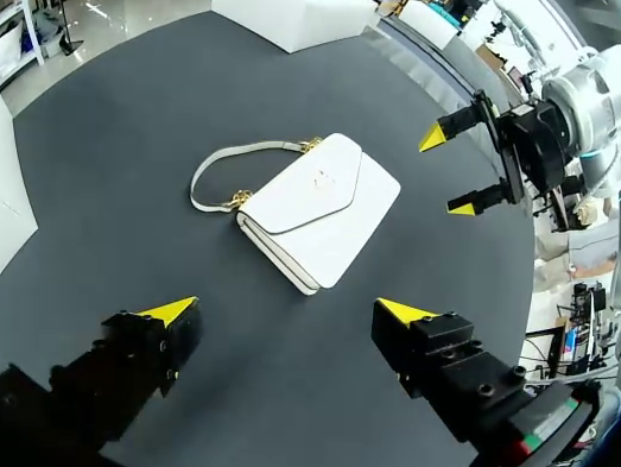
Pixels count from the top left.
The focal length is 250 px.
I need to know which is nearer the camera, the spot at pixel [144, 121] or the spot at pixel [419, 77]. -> the spot at pixel [144, 121]
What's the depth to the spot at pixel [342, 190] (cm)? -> approx. 31.6 cm
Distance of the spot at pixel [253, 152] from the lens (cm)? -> approx. 35.5 cm
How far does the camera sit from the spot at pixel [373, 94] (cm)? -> approx. 52.6 cm
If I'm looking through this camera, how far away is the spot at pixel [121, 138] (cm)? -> approx. 28.1 cm
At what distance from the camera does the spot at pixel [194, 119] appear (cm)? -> approx. 33.5 cm
